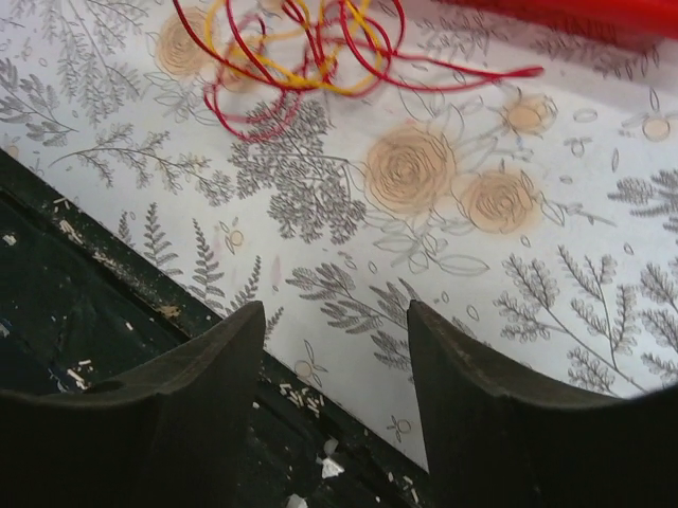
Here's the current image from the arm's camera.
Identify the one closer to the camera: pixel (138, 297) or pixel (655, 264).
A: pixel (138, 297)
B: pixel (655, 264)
B
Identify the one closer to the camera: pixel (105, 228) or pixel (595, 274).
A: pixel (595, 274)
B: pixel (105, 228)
A
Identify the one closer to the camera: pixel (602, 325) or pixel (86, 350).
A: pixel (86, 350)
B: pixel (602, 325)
B
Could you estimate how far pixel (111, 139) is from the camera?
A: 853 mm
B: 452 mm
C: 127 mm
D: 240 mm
D
